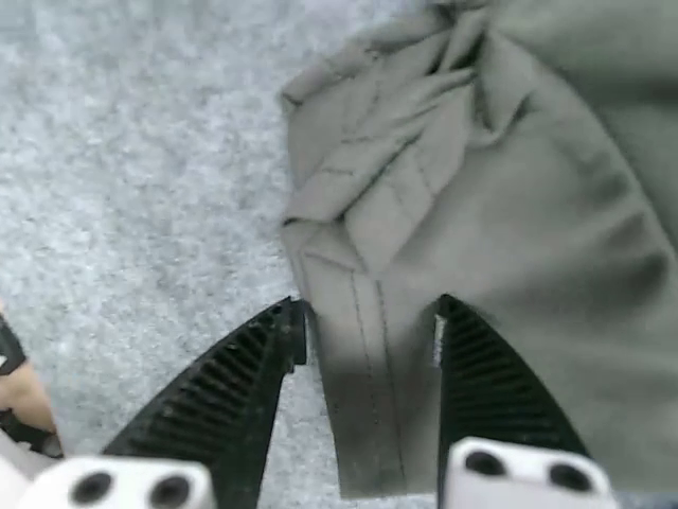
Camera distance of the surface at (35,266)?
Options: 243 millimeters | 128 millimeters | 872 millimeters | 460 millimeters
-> 128 millimeters
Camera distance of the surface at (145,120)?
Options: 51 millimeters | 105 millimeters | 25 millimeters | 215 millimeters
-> 105 millimeters
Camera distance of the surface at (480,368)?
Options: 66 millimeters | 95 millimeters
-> 95 millimeters
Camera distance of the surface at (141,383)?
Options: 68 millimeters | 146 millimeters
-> 146 millimeters
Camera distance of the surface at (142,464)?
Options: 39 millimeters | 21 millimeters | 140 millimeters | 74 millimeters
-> 74 millimeters
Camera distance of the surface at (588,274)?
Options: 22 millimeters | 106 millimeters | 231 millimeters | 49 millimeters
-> 106 millimeters
